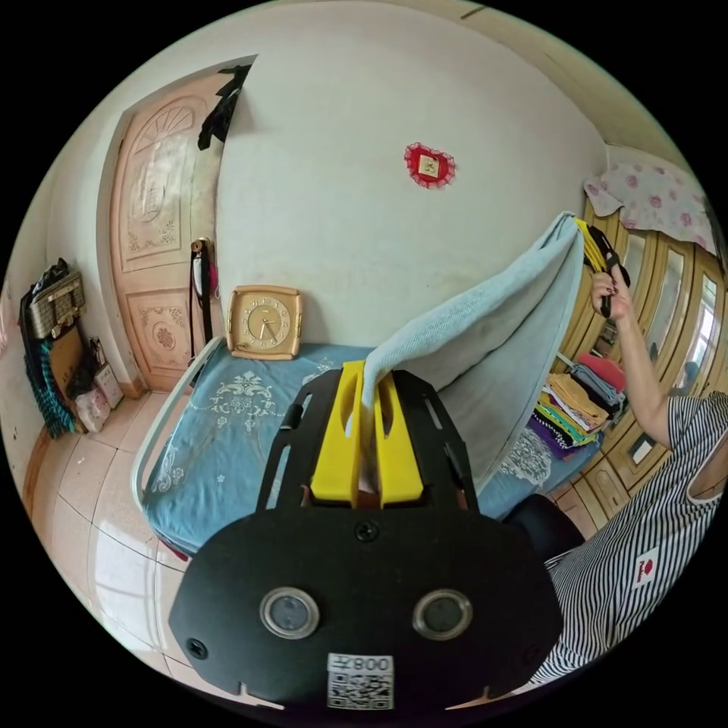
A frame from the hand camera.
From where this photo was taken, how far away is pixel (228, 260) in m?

0.799 meters

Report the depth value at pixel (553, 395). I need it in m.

0.770 meters

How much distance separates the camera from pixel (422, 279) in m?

1.016 meters

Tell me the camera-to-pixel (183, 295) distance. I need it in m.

0.875 meters

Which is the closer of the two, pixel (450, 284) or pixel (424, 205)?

pixel (424, 205)

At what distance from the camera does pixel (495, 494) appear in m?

0.550 meters

